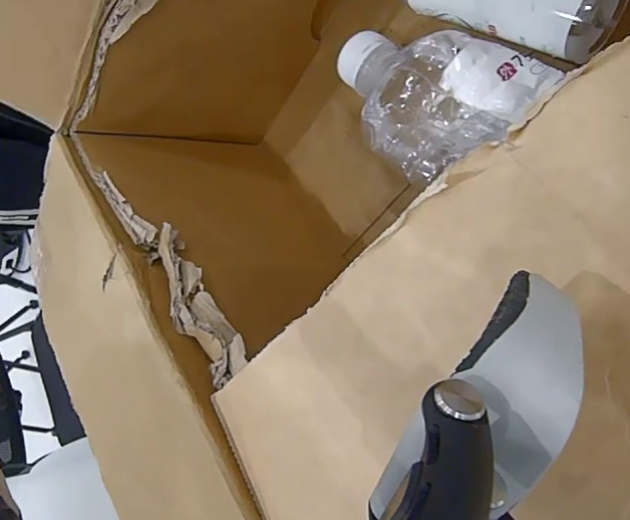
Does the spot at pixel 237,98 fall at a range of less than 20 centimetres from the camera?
no

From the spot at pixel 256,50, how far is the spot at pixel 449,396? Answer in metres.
Straight line: 0.277 metres.

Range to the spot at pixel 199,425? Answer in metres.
Depth: 0.202 metres.

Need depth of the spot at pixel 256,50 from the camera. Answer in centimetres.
30.7 centimetres.

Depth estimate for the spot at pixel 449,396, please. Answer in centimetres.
8.7 centimetres or so.

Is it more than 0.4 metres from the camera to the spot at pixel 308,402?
no

